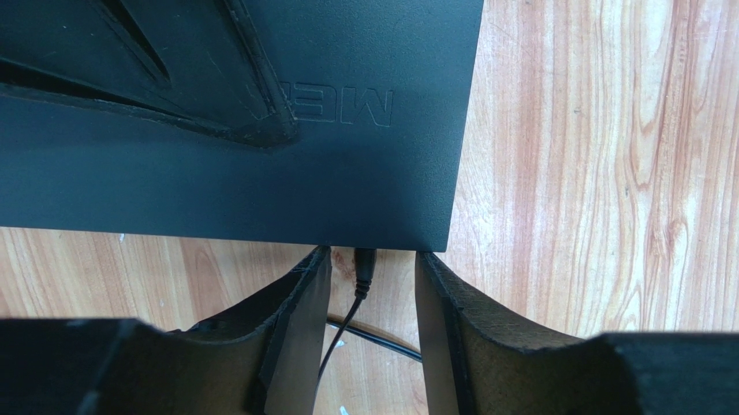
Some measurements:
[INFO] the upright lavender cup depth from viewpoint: not found
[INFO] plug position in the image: (x=365, y=266)
